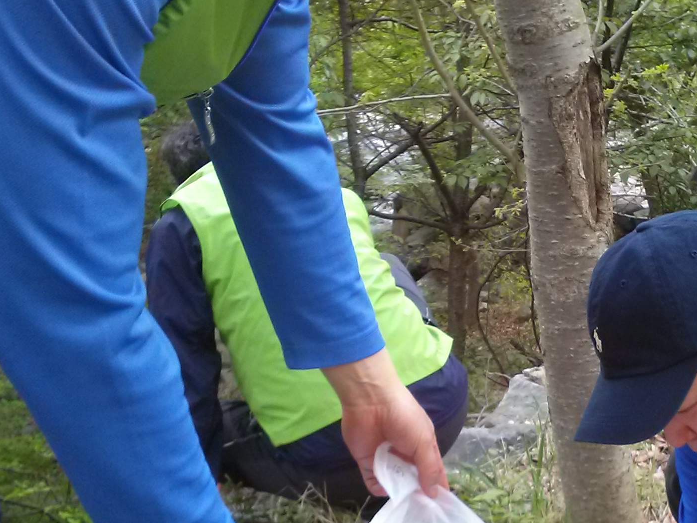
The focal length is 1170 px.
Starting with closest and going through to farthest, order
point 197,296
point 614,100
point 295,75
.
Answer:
point 295,75 → point 197,296 → point 614,100

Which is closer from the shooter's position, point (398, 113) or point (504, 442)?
point (504, 442)

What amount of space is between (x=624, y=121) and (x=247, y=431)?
476cm

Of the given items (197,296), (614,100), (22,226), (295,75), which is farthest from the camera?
(614,100)

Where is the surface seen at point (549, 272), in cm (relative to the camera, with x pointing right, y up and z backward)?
(47, -2, -274)

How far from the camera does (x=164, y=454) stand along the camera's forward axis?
1.12 metres

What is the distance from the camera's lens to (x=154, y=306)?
11.2 feet

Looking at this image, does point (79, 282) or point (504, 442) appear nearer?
point (79, 282)

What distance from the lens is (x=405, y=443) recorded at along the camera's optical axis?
1.85 metres

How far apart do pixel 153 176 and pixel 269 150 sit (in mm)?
6248

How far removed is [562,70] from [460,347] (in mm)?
6919

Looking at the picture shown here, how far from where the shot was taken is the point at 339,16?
25.4 feet

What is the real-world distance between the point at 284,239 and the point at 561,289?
3.72ft

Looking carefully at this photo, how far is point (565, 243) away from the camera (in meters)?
2.70

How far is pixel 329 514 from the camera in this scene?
3639 millimetres

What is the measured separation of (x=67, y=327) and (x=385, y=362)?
0.84 m

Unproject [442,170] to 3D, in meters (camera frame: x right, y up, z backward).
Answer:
(0.70, 0.66, -8.78)

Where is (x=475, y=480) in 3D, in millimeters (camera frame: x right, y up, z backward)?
(402, -699, -3696)

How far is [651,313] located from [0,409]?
5388mm

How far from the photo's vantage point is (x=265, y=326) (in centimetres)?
334

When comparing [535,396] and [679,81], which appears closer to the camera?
[535,396]

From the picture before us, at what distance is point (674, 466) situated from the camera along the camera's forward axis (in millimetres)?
2068

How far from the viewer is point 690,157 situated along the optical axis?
24.9ft
